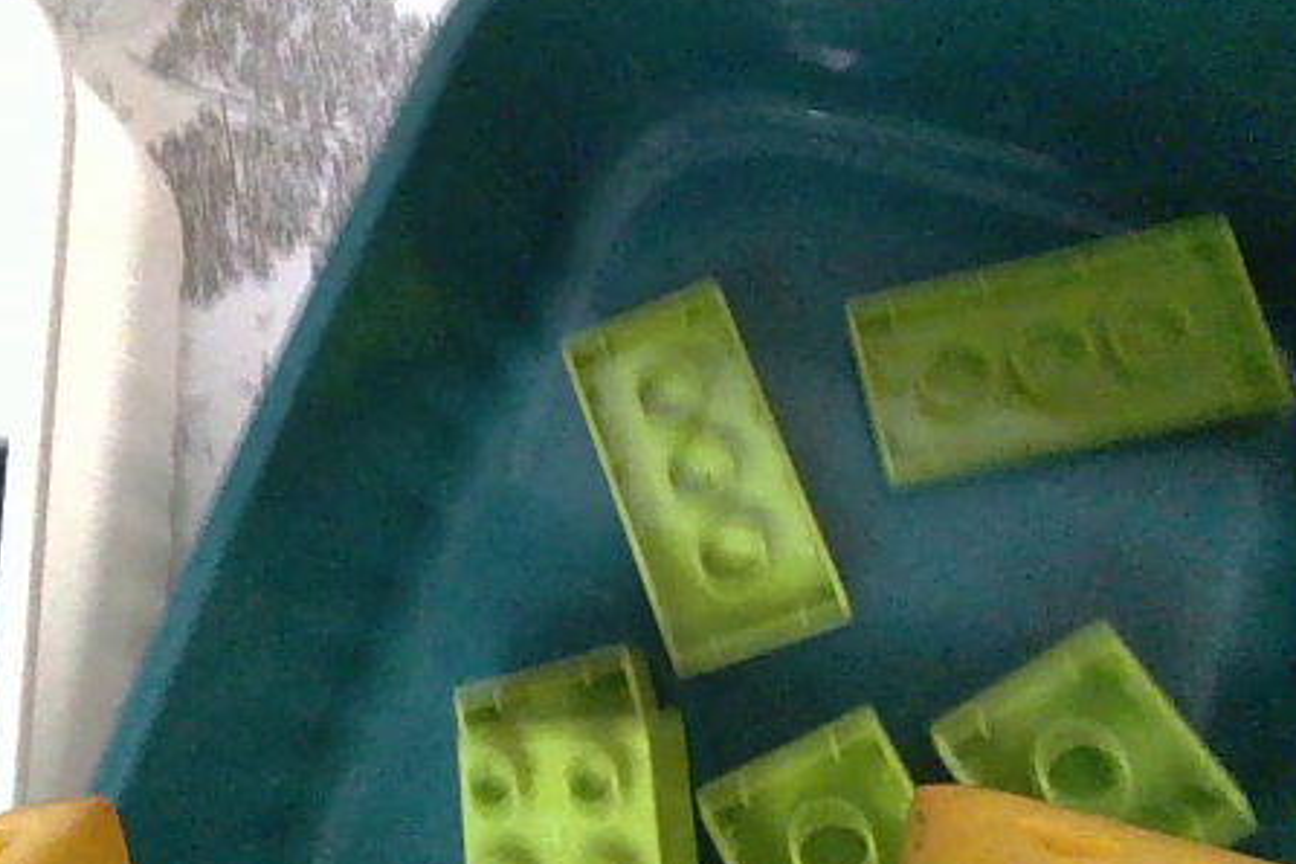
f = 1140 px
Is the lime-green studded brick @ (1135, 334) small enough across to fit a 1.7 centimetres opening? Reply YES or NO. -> NO.
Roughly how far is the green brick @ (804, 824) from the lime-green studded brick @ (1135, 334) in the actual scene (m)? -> Approximately 0.099 metres.
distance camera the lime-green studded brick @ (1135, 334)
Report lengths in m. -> The depth is 0.190 metres.
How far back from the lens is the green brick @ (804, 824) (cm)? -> 17.7 centimetres from the camera.
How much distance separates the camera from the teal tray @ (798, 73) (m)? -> Roughly 0.211 metres.
